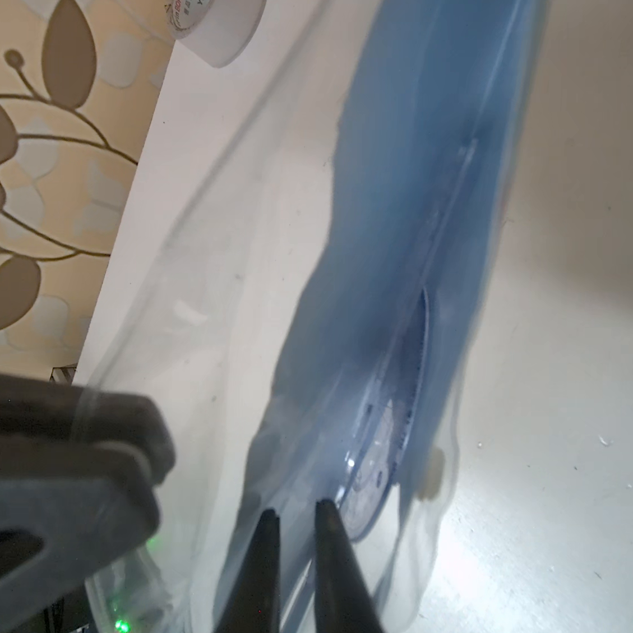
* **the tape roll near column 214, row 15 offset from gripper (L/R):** Left 6.9 cm.
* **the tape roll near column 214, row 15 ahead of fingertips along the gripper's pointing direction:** 34.3 cm.
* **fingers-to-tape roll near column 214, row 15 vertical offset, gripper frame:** Up 16.1 cm.
